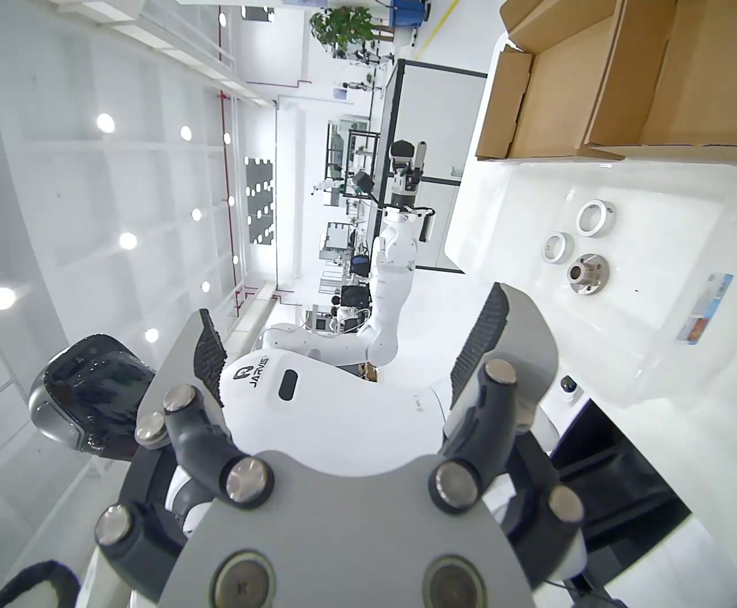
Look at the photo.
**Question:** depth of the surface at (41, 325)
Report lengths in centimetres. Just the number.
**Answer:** 282.8

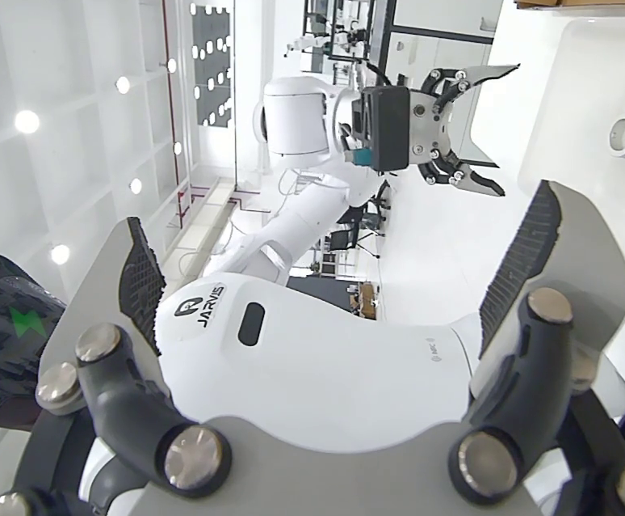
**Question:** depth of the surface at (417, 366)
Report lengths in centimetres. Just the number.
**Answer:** 47.1

